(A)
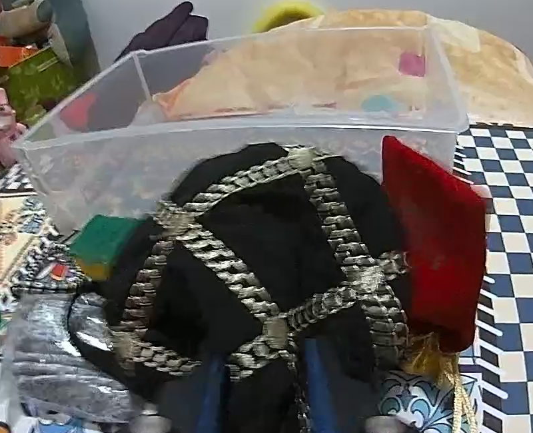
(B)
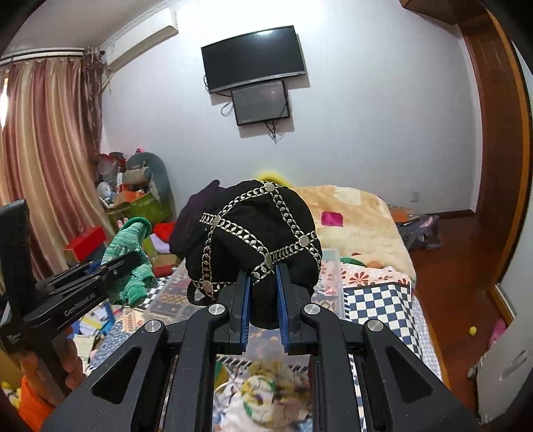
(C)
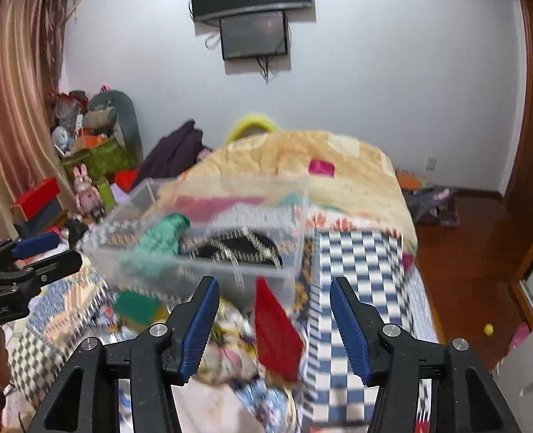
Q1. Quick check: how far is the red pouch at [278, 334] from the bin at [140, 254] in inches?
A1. 6.1

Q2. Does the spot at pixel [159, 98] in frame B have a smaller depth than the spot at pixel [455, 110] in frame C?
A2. Nope.

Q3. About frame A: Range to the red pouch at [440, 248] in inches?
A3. 4.9

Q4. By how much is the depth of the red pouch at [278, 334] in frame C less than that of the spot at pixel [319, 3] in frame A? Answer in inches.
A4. 50.5

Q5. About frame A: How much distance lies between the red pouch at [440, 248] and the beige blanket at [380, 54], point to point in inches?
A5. 8.3

